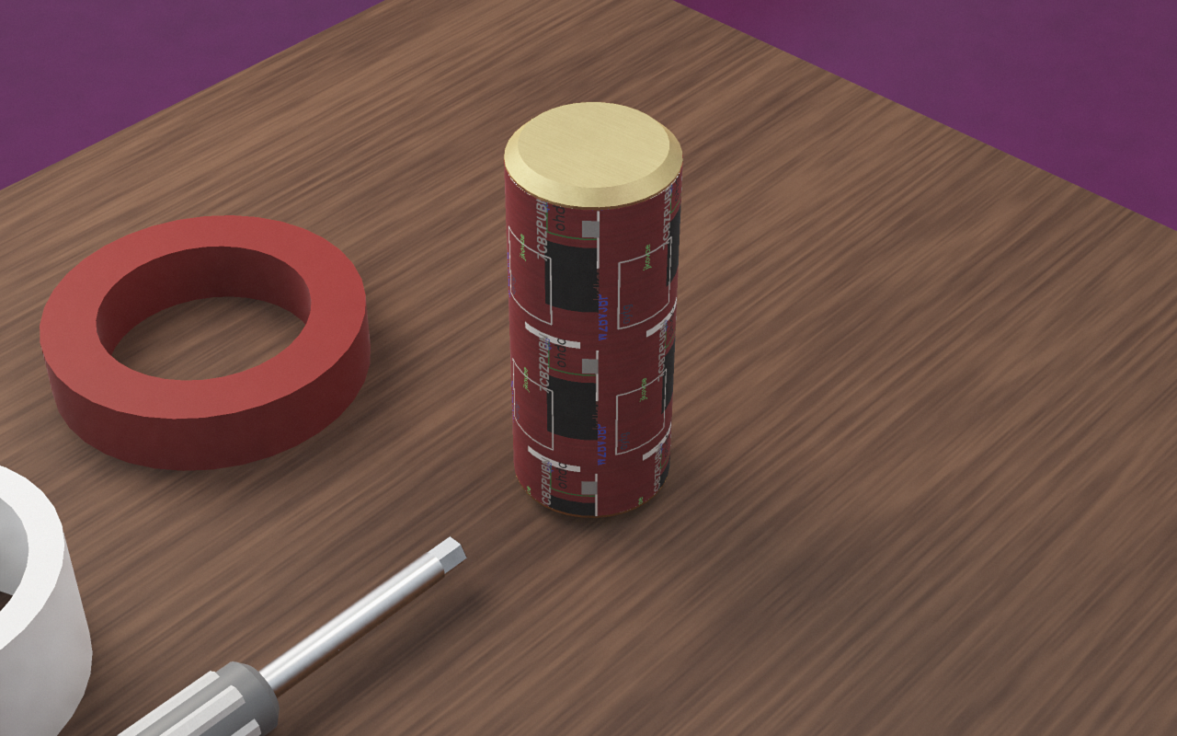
Could you tell me the width of the can near (592, 304)?
A: 0.05 m B: 0.03 m C: 0.02 m D: 0.01 m
=> A
How wide is the roll of tape near (212, 408), for grasping purposes?
A: 0.06 m B: 0.22 m C: 0.03 m D: 0.11 m
=> D
Estimate the actual length of the can near (592, 304).
A: 0.14 m B: 0.06 m
=> A
